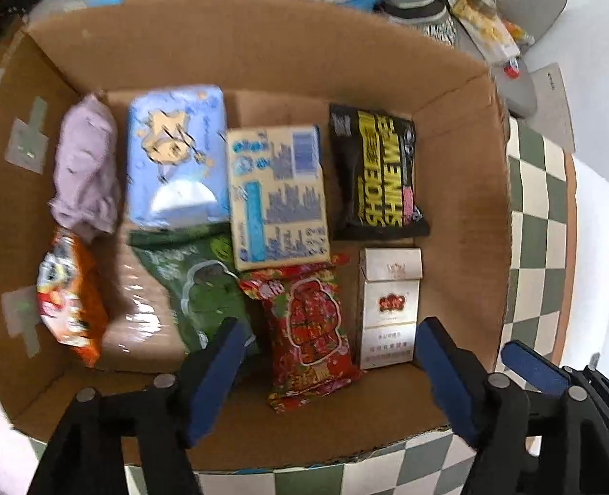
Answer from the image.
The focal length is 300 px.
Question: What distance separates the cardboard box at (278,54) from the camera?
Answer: Measured from the camera, the cardboard box at (278,54) is 17.1cm away.

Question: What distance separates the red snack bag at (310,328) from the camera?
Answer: Measured from the camera, the red snack bag at (310,328) is 20.1cm away.

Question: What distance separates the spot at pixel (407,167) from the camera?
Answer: Measured from the camera, the spot at pixel (407,167) is 22.7cm away.

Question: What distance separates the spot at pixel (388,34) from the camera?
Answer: Measured from the camera, the spot at pixel (388,34) is 14.4cm away.

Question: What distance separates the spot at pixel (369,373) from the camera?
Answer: Measured from the camera, the spot at pixel (369,373) is 23.3cm away.

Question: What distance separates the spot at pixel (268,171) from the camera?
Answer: Measured from the camera, the spot at pixel (268,171) is 18.2cm away.

